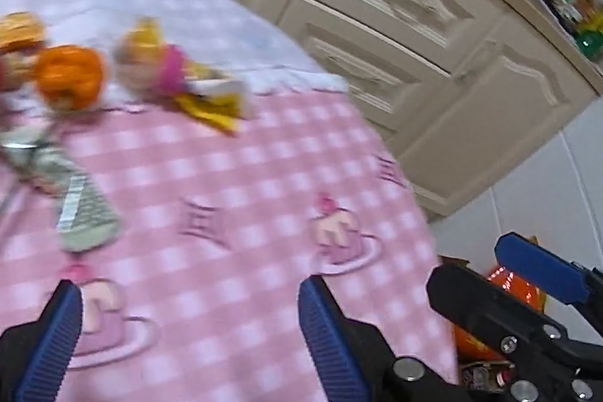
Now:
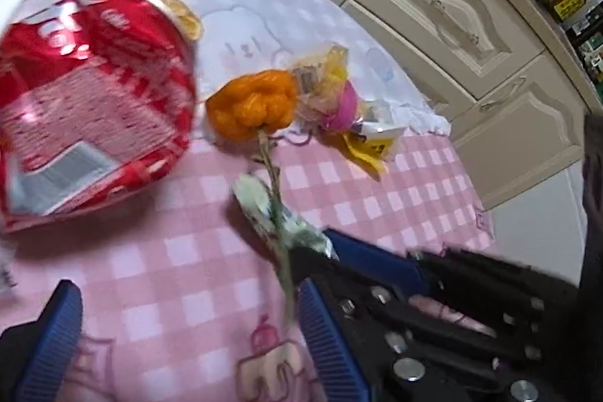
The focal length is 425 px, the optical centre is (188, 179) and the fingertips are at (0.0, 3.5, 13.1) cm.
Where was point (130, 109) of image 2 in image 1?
out of view
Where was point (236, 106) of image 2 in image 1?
[40, 79]
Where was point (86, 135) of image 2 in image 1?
out of view
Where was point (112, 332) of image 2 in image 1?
out of view
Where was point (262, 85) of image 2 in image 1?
[57, 58]
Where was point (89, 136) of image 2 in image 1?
out of view
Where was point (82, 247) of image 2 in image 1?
out of view
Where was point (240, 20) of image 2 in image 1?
[91, 18]
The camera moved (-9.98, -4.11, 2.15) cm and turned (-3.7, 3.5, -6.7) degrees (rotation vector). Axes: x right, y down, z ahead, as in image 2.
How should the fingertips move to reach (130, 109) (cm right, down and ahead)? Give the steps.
In image 1: out of view, so can't triangulate
Estimated depth ≈ 14.6 cm
Right of the camera = (x - centre x) · depth / focal length = (130 - 188) · 14.6 / 425 = -2.0 cm
Down from the camera = (y - centre y) · depth / focal length = (109 - 179) · 14.6 / 425 = -2.4 cm
Offset = (right, down, depth) - fingertips = (-2.0, -2.4, 14.6) - (0.0, 3.5, 13.1) = (-2.0, -5.9, 1.5) cm
If I closed now, would that point be between the fingertips? no
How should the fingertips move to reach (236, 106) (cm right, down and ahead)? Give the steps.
In image 1: (40, 79)
Lens distortion: small
Corrected for the turn = (40, 79) rotated by (3.7, -3.5, 6.7) degrees = (22, 28)
Disparity in x = 22 - 236 = -214 px
Pixels from centre = 22 - 188 = -166 px
Depth = (focal length · move right - pixels from centre · move ahead) / disparity = (425 · (-9.98) - (-166) · 2.15) / (-214) = (-4241.5 - (-356.9)) / (-214) = -3884.6 / (-214) = 18.2 cm
Right of the camera = (x - centre x) · depth / focal length = (236 - 188) · 18.2 / 425 = 2.1 cm
Down from the camera = (y - centre y) · depth / focal length = (106 - 179) · 18.2 / 425 = -3.1 cm
Offset = (right, down, depth) - fingertips = (2.1, -3.1, 18.2) - (0.0, 3.5, 13.1) = (2.1, -6.6, 5.1) cm
If I closed now, would that point be between the fingertips? no
